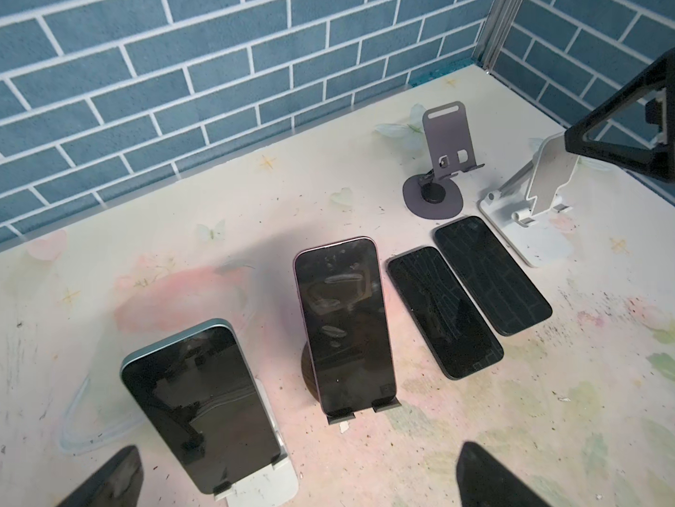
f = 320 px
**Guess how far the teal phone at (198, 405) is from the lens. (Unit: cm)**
About 20.0 centimeters

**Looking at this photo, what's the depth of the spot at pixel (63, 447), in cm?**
About 27.9 centimeters

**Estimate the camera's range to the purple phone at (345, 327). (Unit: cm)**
About 26.9 centimeters

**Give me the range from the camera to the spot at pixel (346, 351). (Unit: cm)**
About 27.2 centimeters

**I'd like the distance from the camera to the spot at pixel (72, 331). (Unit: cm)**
About 33.6 centimeters

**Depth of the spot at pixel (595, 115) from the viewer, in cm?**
About 22.7 centimeters

